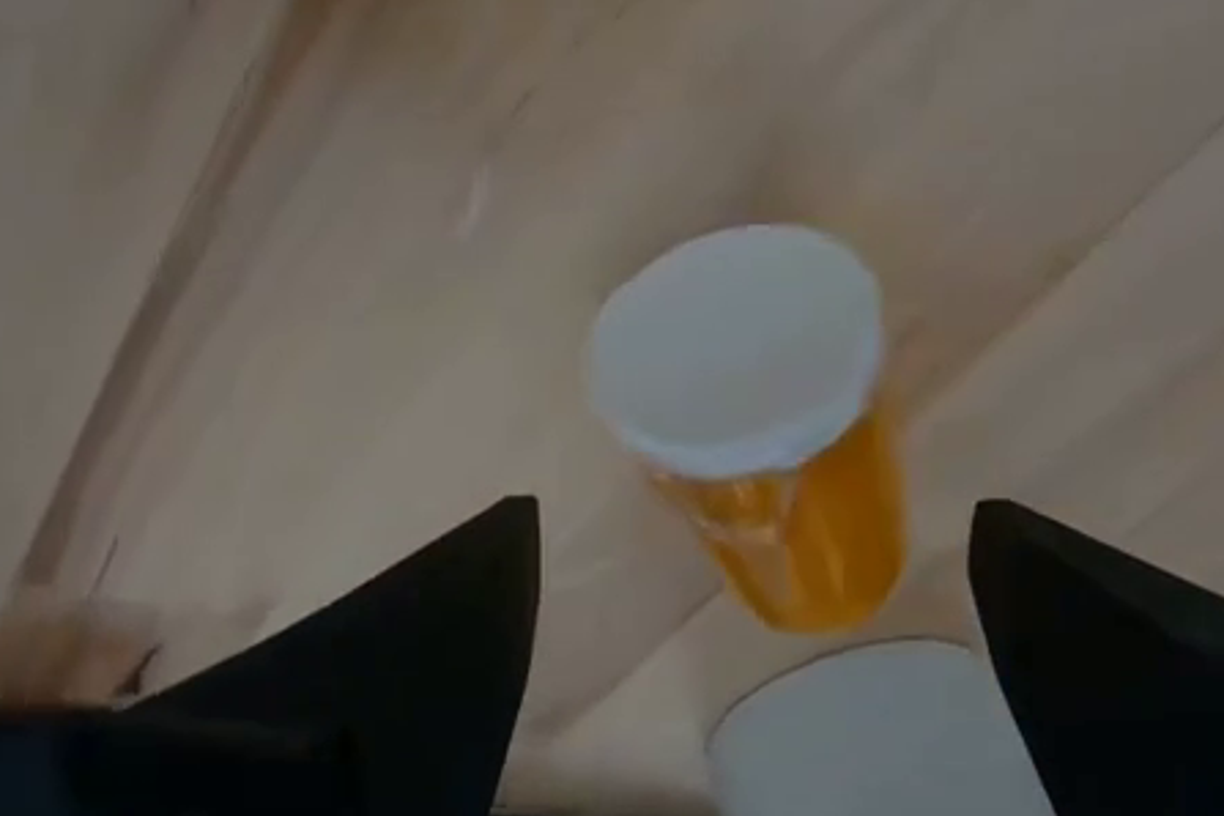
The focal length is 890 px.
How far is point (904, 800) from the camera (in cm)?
21.9
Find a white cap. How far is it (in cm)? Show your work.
Location: (732, 357)
Edges: (590, 374), (880, 330)
Size in pixels = sqrt((880 - 590)^2 + (374 - 330)^2) = 293 px
Physical size: about 4.4 cm
Depth = focal length * physical size / size in pixels = 890 * 4.4 / 293 = 13.4 cm
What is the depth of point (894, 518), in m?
0.152
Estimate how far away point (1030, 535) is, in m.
0.092
